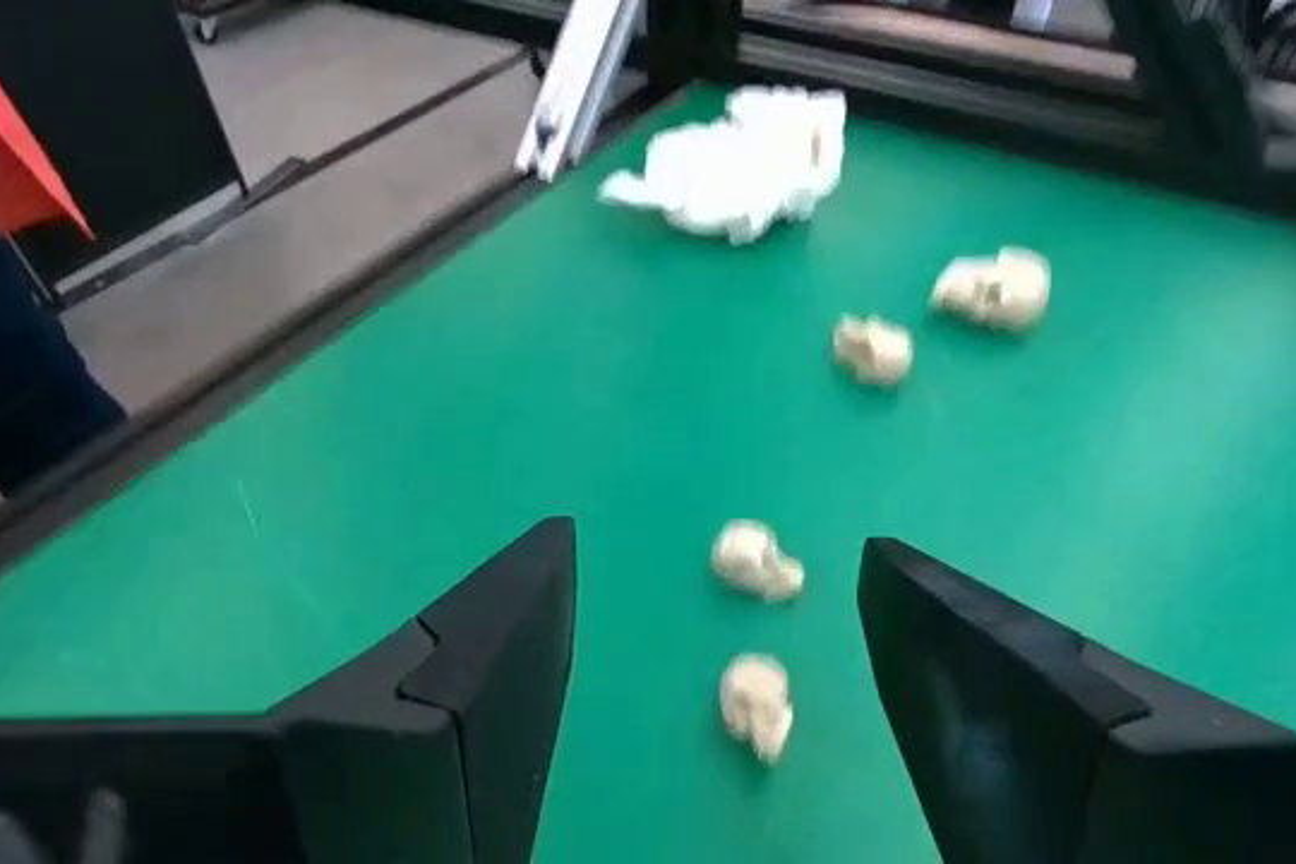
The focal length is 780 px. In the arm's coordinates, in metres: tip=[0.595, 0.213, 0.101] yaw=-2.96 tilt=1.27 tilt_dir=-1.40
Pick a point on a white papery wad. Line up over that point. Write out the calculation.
White papery wad: pixel (735, 159)
Spot straight below the gripper: (698, 792)
Offset right in the image ~ 0.018 m
Offset up in the image ~ 0.191 m
Image right, in the arm's axes = (cos(yaw), sin(yaw)) = (cos(-2.96), sin(-2.96)) = (-0.984, -0.181)
Image up, in the arm's axes = (-sin(yaw), cos(yaw)) = (0.181, -0.984)
Move = offset right * image right + offset up * image up = 0.018 * (-0.984, -0.181) + 0.191 * (0.181, -0.984) = (0.017, -0.191) m
Target = tip + move = (0.595, 0.213) + (0.017, -0.191) = (0.612, 0.022) m
Length of the move = sqrt(0.017**2 + (-0.191)**2) = 0.192 m
Lined up before the move (within 0.02 m)? 0.192 >= 0.02, so no
